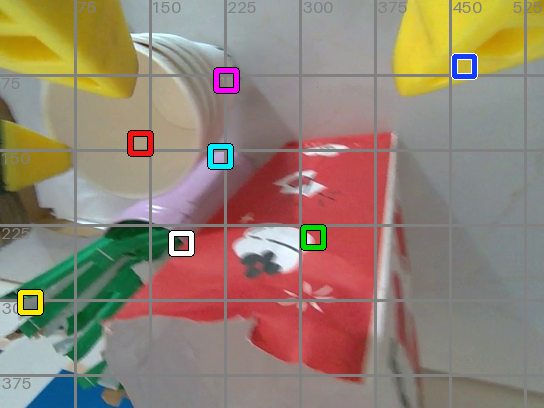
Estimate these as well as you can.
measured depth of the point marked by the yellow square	23.0 cm
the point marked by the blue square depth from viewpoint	7.4 cm
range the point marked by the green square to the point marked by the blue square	11.0 cm
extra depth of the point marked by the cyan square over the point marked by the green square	19.3 cm
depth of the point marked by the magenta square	22.0 cm
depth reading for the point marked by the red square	22.2 cm
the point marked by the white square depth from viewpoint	24.9 cm
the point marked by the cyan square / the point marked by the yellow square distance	21.2 cm
